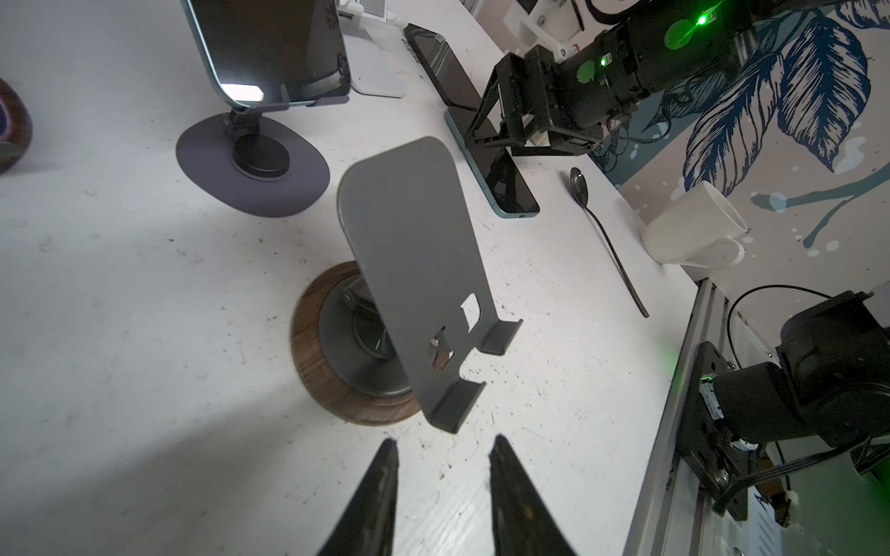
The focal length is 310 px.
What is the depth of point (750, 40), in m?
0.20
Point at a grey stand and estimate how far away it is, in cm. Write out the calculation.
Pixel: (400, 198)
Edges: (366, 159), (471, 406)
Span in pixels = √((471 − 366)² + (406 − 159)²) = 268 px
True span ≈ 9.8 cm
Depth = focal length × true span / span in pixels = 310 × 9.8 / 268 = 11.3 cm
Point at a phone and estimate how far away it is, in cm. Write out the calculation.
Pixel: (270, 45)
Edges: (201, 54), (346, 54)
Span in pixels = 346 − 201 = 145 px
True span ≈ 7.0 cm
Depth = focal length × true span / span in pixels = 310 × 7.0 / 145 = 15.0 cm
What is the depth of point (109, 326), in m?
0.13
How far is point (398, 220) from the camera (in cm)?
11.5
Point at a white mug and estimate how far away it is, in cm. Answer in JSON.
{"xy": [687, 236], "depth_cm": 43.3}
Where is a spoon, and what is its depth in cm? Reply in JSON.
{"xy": [576, 178], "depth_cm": 43.8}
